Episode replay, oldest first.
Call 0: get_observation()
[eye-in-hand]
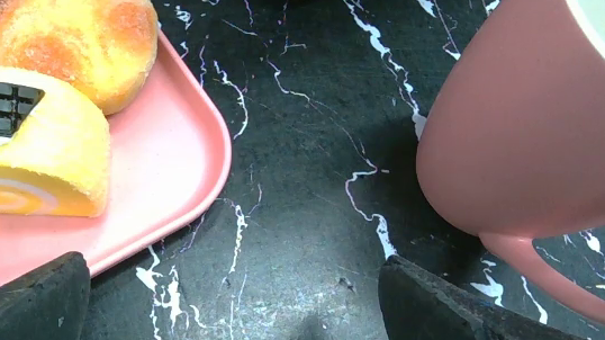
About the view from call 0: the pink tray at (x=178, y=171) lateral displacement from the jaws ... 2 cm to the left
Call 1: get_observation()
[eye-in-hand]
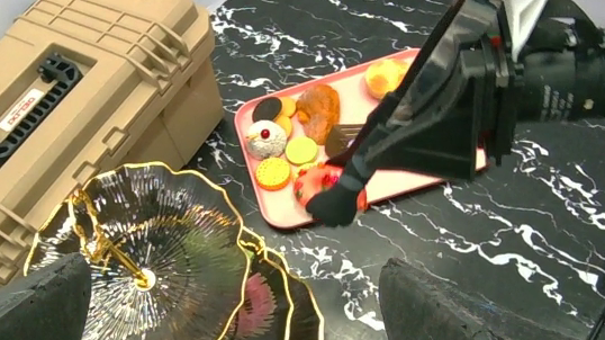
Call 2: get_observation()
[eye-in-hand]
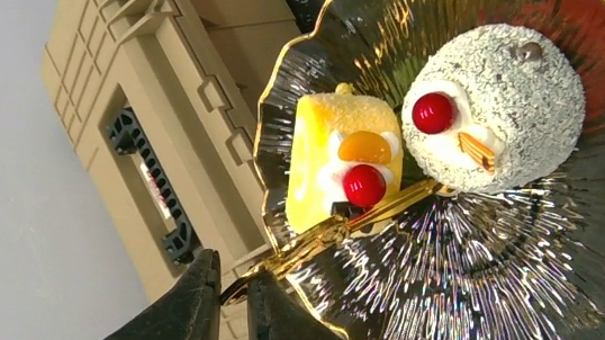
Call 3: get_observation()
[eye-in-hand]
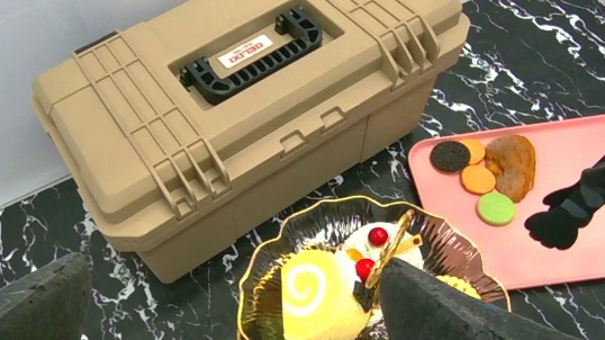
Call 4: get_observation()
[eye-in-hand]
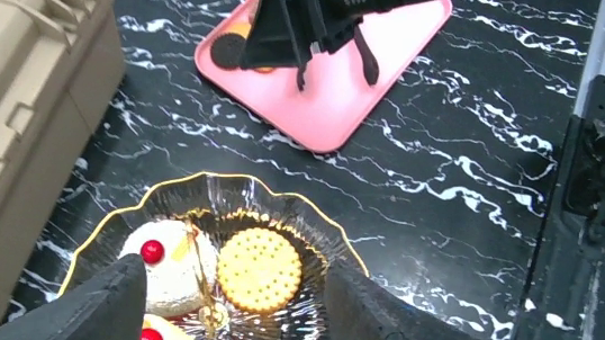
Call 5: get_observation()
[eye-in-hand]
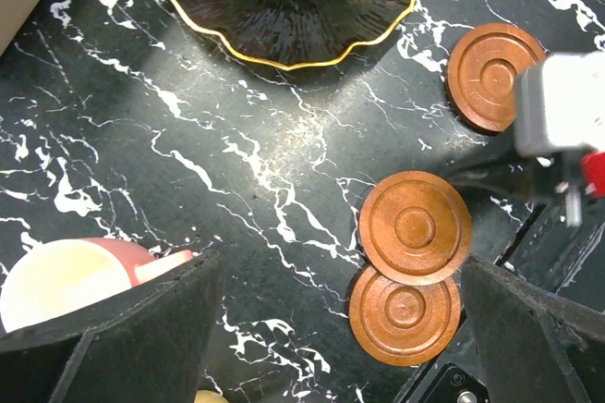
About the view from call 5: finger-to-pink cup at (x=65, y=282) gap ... 24 cm
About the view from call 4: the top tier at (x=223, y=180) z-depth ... 29 cm
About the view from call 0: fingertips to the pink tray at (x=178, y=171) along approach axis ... 5 cm
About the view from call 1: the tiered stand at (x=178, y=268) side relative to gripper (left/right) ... left
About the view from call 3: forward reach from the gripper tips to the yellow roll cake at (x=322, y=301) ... 6 cm
